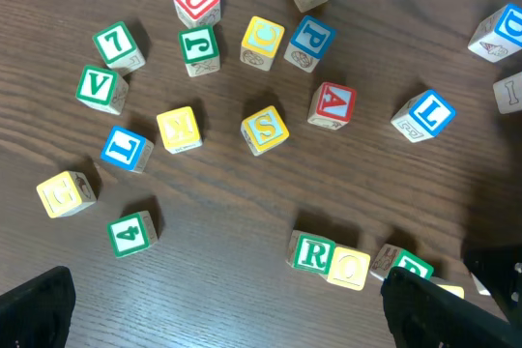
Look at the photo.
(1) Seen from behind a backlit sign showing this photo, does the yellow-topped cube near 265,131 appear to the left or right of the green-lettered cube near 131,231?
1. left
2. right
Solution: 1
(2) If the camera were pointing due south, would the yellow-faced block near 351,260 be west or east of the yellow-topped cube near 265,131?
1. west
2. east
Solution: 1
(3) Between the claim that the yellow-faced block near 351,260 is further left than the yellow cube near 67,196 and the claim that the yellow cube near 67,196 is further left than the yellow-faced block near 351,260, which is mistaken, the first claim or the second claim?
1. the second claim
2. the first claim
Solution: 2
(4) Going by the picture, should the green-lettered cube near 131,231 be shifted right or left to make it more off-centre?
1. right
2. left
Solution: 2
